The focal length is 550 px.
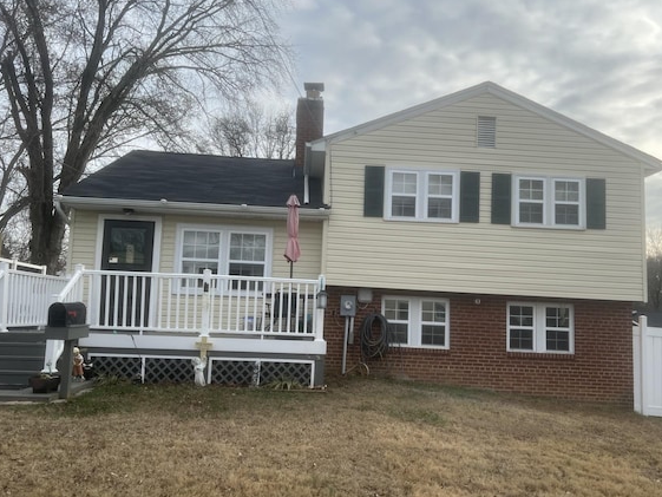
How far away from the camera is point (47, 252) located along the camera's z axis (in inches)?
619

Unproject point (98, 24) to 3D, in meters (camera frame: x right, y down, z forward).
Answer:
(-7.02, -6.76, 16.67)

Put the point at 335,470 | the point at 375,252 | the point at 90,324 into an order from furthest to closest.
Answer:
the point at 375,252
the point at 90,324
the point at 335,470

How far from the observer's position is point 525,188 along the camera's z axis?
11098 mm

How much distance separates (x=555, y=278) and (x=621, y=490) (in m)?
6.52

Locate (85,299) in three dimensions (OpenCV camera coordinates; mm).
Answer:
(-4489, 929, 9983)

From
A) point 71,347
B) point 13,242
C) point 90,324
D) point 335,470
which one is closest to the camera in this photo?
point 335,470

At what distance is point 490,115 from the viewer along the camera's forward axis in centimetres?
1121

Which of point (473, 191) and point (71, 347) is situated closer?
point (71, 347)

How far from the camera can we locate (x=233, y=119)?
22237 millimetres

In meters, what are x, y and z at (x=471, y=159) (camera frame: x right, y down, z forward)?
(2.83, -1.78, 11.08)

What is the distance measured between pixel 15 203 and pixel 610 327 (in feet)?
77.0

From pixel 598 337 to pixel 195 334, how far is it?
793 centimetres

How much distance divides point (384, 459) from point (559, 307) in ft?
24.7

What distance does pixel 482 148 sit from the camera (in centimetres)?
1114

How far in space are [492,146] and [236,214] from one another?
5.32m

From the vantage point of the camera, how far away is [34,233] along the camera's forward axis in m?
16.0

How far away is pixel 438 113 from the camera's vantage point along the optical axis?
11.2 meters

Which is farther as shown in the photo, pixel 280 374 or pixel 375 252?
pixel 375 252

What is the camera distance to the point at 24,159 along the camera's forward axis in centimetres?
2476

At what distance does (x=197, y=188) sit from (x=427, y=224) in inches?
190

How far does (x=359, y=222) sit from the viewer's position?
428 inches

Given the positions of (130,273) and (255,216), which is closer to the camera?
(130,273)
